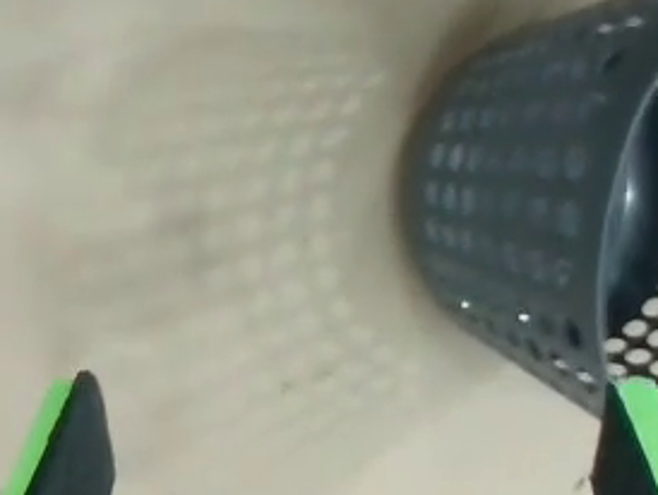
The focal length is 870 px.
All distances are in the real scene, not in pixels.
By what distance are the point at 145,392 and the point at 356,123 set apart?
0.182m

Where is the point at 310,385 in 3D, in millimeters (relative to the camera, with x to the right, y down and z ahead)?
(-10, 77, 479)

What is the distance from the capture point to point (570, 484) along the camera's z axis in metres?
0.574

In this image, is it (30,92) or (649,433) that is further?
(30,92)

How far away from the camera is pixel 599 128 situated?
1.037ft

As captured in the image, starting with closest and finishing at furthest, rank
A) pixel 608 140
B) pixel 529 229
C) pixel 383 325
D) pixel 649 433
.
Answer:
pixel 649 433, pixel 608 140, pixel 529 229, pixel 383 325

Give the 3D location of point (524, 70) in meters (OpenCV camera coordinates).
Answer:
(0.092, -0.082, 0.393)

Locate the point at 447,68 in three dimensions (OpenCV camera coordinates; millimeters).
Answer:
(68, -102, 489)

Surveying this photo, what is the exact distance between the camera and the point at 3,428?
0.412 meters

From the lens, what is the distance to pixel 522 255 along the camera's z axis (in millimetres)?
369

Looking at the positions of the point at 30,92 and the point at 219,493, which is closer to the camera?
the point at 30,92

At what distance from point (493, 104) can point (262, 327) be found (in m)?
0.169

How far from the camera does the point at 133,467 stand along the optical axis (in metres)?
0.443

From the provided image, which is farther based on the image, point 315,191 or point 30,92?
point 315,191

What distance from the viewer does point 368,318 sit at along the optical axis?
19.22 inches

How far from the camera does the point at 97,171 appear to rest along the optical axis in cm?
41.5

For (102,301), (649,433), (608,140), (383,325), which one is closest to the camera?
(649,433)

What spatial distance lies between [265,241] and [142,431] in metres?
0.119

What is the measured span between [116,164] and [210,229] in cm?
5.9

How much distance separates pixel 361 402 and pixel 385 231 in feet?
0.324

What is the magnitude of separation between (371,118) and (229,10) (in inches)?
3.89

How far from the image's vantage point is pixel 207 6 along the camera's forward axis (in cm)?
42.6

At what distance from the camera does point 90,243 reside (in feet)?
1.371
